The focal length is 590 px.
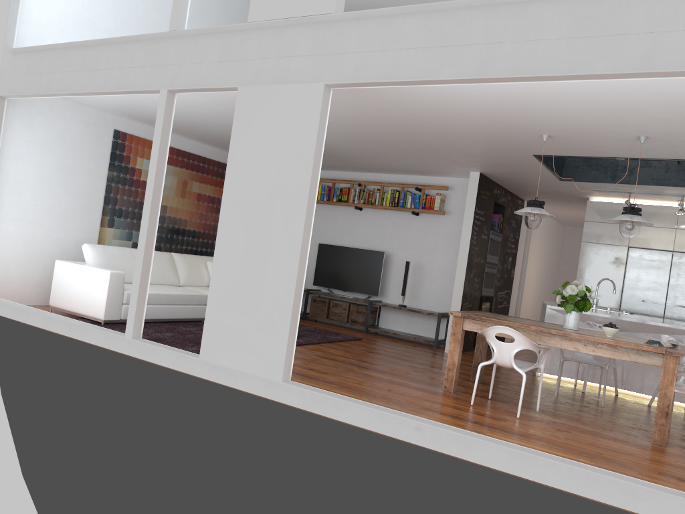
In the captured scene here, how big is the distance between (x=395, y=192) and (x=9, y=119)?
205 inches

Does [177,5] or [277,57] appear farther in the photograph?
[177,5]

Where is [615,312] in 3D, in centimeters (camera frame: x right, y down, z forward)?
(329, 67, 716)

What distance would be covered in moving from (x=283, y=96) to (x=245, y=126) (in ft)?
1.27

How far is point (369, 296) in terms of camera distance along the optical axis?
367 inches

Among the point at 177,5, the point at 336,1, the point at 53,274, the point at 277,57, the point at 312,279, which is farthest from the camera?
the point at 312,279

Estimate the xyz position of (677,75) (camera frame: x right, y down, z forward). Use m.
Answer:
(1.73, -0.94, 3.06)

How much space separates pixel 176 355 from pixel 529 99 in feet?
11.3

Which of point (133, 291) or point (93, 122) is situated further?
point (93, 122)

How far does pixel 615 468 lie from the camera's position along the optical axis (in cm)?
378

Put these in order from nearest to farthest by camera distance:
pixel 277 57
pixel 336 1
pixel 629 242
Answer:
pixel 336 1 < pixel 277 57 < pixel 629 242

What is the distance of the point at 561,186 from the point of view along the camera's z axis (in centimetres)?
829

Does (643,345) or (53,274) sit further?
(53,274)

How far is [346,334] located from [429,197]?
2.38 metres

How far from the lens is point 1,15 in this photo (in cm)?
765

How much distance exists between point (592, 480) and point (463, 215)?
232 inches

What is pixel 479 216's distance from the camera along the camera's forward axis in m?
8.30

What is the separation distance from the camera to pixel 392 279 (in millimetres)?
9258

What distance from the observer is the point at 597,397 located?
6267 mm

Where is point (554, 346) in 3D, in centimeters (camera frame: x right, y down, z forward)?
(179, 76, 503)

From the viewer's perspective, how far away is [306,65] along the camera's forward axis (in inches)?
170

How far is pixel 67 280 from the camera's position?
21.6 ft

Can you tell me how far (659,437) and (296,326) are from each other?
2940 millimetres
